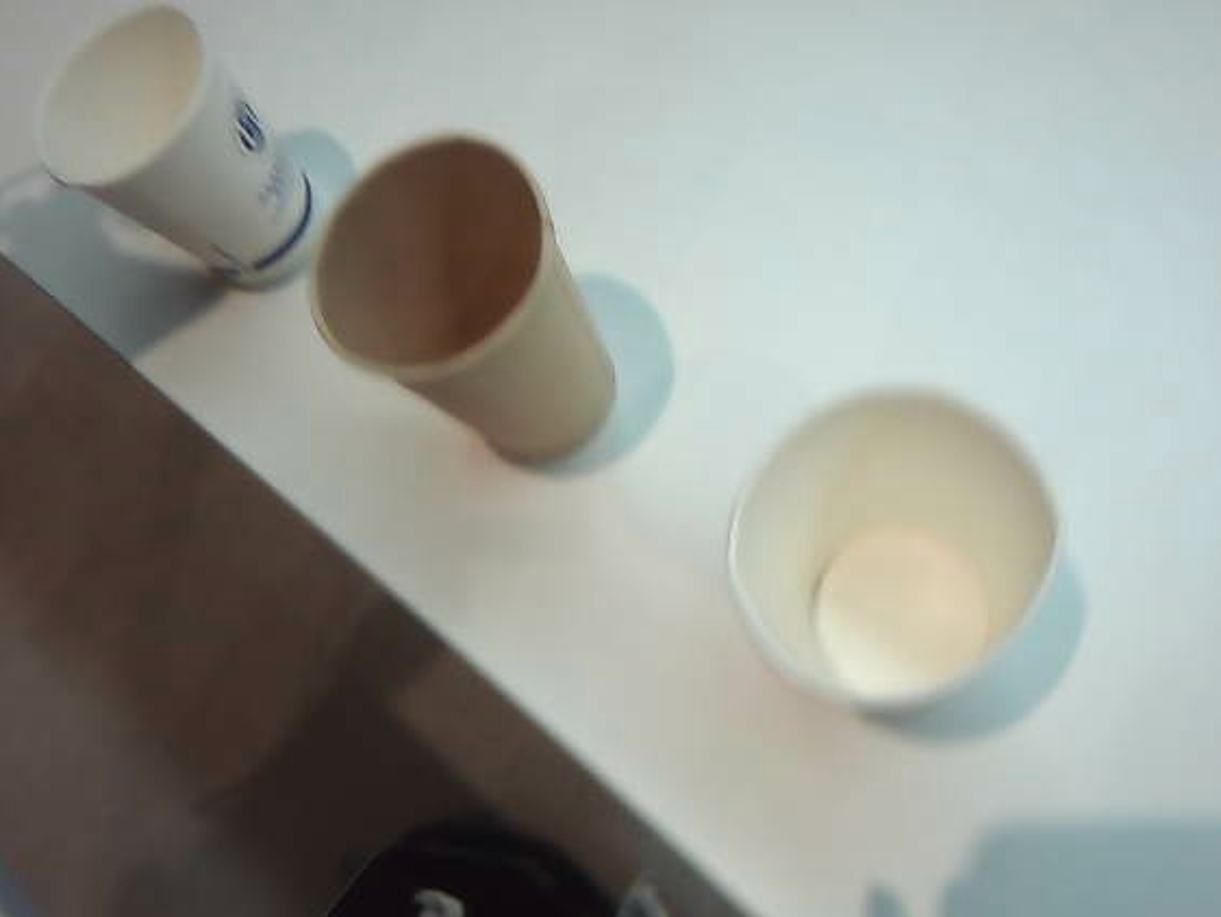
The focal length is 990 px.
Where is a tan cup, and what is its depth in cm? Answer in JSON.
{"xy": [442, 287], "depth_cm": 33.5}
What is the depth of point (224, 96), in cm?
34.9
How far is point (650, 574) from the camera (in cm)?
33.0
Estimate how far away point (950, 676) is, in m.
0.292
